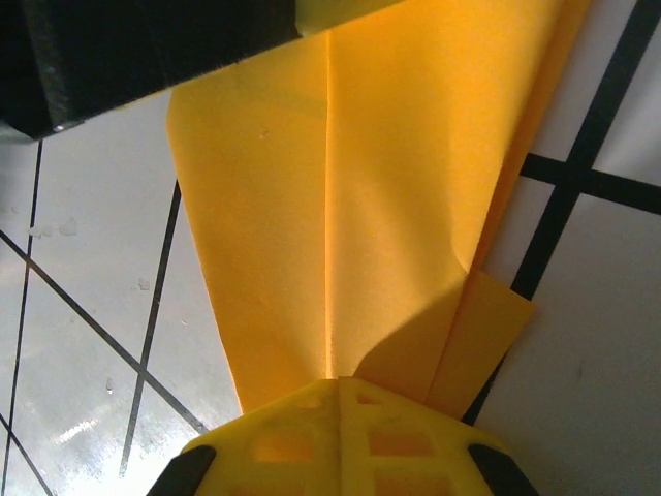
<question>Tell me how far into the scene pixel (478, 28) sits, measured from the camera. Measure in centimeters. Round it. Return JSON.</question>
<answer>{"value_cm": 7}</answer>
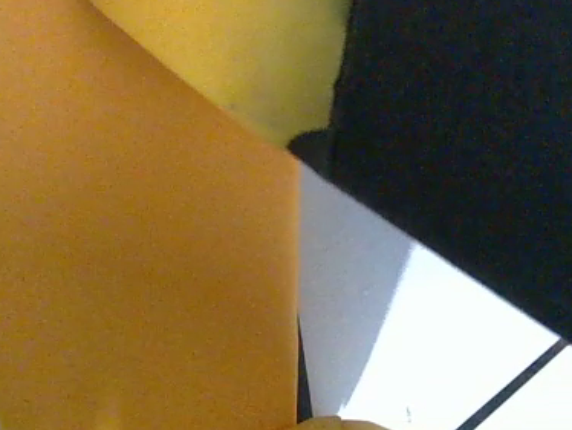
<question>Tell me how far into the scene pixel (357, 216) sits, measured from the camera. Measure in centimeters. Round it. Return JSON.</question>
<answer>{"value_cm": 10}</answer>
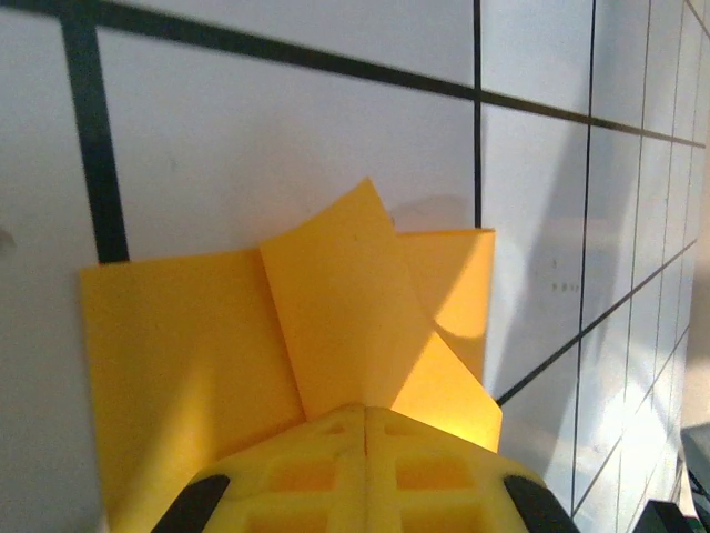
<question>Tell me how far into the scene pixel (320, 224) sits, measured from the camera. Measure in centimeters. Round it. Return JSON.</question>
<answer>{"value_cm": 8}</answer>
